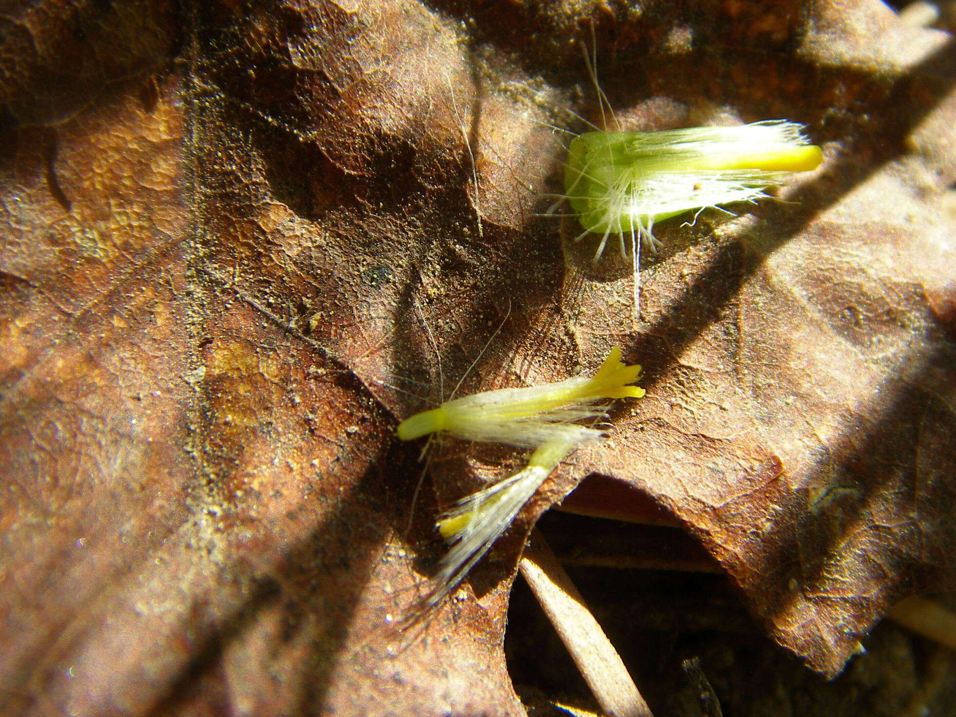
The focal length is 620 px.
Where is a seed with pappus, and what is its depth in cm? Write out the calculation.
Location: (675, 175)
Opposite edges: (568, 202), (816, 146)
Size in the image = √((816 - 568)² + (202 - 146)²) = 254 px
Actual size ≈ 1.1 cm
Distance from the camera = focal length × actual size / size in the image = 620 × 1.1 / 254 = 2.7 cm
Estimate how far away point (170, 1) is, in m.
0.022
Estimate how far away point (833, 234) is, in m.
0.027
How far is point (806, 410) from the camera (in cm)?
2.5
